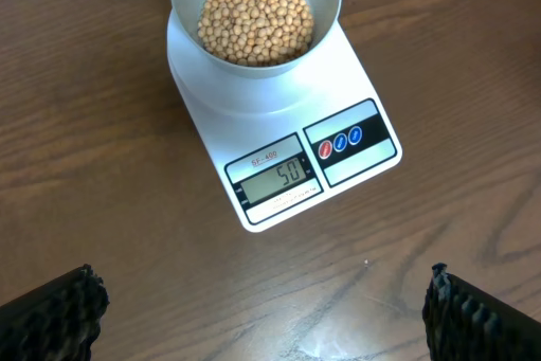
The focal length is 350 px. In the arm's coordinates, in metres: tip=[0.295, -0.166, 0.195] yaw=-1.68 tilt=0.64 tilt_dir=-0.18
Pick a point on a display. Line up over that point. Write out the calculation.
Display: at (284, 176)
Where the gripper would land: (253, 252)
Gap right in the picture ≈ 0.024 m
Gap up in the picture ≈ 0.063 m
Picture right, in the arm's axes = (cos(yaw), sin(yaw)) = (cos(-1.68), sin(-1.68)) = (-0.109, -0.994)
Picture up, in the arm's axes = (-sin(yaw), cos(yaw)) = (0.994, -0.109)
Move = gap right × picture right + gap up × picture up = 0.024 × (-0.109, -0.994) + 0.063 × (0.994, -0.109) = (0.060, -0.031) m
New position = tip + move = (0.295, -0.166) + (0.060, -0.031) = (0.355, -0.197) m
Distance to move = √(0.060² + (-0.031)²) = 0.068 m
Lined up already (within 0.02 m)? 0.068 ≥ 0.02, so no
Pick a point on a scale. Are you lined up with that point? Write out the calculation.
Scale: at (296, 131)
Where the gripper would land: (253, 252)
Gap right in the picture ≈ 0.034 m
Gap up in the picture ≈ 0.100 m
Picture right, in the arm's axes = (cos(yaw), sin(yaw)) = (cos(-1.68), sin(-1.68)) = (-0.109, -0.994)
Picture up, in the arm's axes = (-sin(yaw), cos(yaw)) = (0.994, -0.109)
Move = gap right × picture right + gap up × picture up = 0.034 × (-0.109, -0.994) + 0.100 × (0.994, -0.109) = (0.096, -0.045) m
New position = tip + move = (0.295, -0.166) + (0.096, -0.045) = (0.391, -0.211) m
Distance to move = √(0.096² + (-0.045)²) = 0.106 m
Lined up (within 0.02 m)? 0.106 ≥ 0.02, so no
